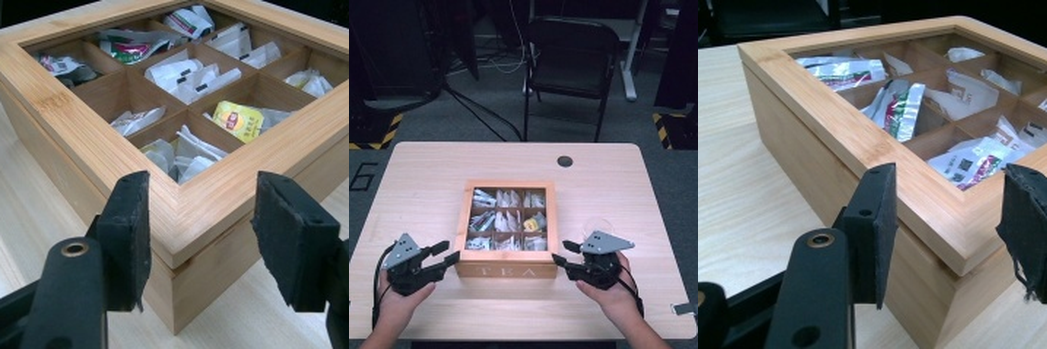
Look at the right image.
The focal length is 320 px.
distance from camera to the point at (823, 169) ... 0.190 m
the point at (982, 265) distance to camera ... 0.113 m
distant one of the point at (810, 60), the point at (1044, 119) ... the point at (810, 60)
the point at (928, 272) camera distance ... 0.128 m
